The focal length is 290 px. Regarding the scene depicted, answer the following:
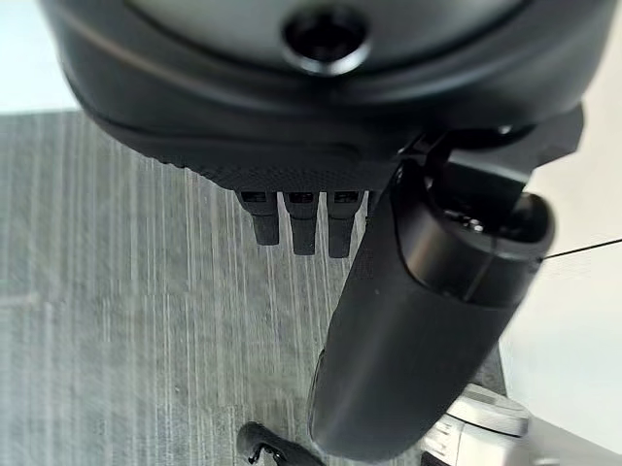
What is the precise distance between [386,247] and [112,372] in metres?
0.68

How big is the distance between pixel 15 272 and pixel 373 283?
2.504 ft

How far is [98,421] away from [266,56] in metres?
0.73

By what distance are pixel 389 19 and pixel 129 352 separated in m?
0.68

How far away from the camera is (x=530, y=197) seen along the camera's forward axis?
0.06 m

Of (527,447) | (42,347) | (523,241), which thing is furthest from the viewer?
(42,347)

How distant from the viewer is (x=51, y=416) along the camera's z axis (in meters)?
0.52

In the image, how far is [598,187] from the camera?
376 millimetres

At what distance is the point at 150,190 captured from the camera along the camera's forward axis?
58.7cm

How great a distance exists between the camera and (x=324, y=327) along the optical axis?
0.59 m

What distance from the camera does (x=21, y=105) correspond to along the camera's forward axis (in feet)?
1.93

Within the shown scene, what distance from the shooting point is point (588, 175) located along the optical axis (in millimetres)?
387

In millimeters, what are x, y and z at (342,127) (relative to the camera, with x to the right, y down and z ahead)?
(3, -23, 57)

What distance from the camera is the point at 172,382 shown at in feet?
1.83

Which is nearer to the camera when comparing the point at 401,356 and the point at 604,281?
the point at 401,356

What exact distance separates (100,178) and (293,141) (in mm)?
690

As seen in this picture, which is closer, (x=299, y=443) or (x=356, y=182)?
(x=356, y=182)

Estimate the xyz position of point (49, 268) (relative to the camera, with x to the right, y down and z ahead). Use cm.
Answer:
(-51.9, 4.3, 55.1)

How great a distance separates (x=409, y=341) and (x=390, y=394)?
0.062 ft

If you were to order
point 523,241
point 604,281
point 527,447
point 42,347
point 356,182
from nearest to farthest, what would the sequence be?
point 523,241 → point 356,182 → point 527,447 → point 604,281 → point 42,347

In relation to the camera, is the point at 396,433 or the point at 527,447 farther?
the point at 527,447

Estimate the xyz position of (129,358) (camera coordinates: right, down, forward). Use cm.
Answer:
(-36.6, 21.3, 55.3)

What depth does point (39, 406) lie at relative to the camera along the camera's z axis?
1.715 ft
